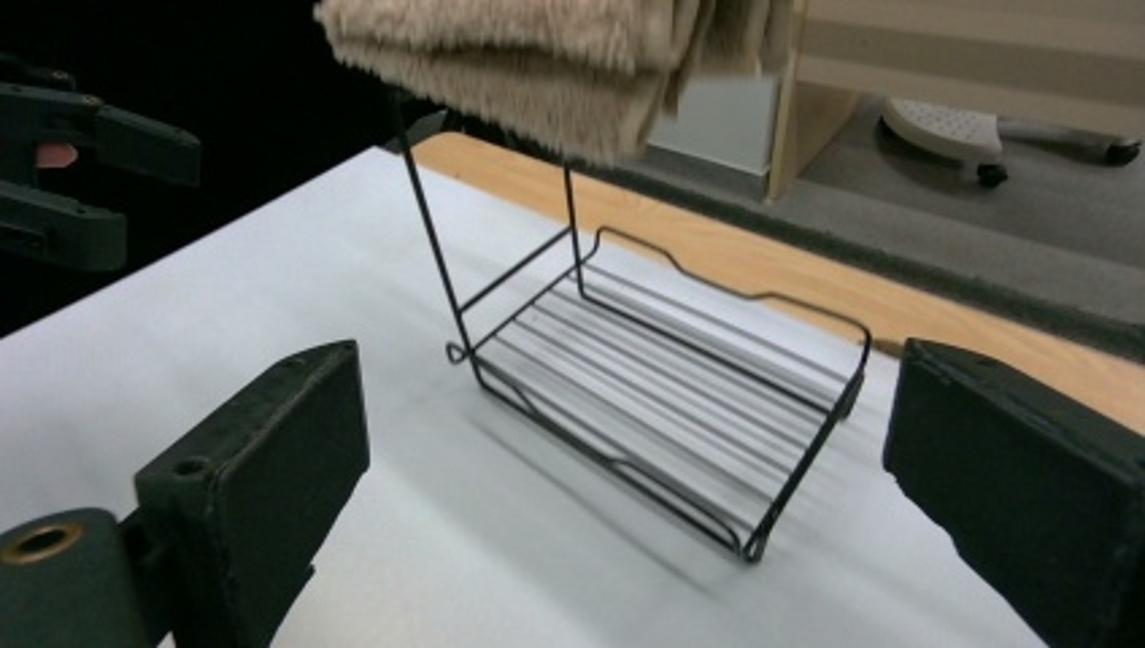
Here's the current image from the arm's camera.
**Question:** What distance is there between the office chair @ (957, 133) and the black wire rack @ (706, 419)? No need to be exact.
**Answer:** roughly 1573 mm

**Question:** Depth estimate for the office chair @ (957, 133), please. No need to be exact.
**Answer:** roughly 1503 mm

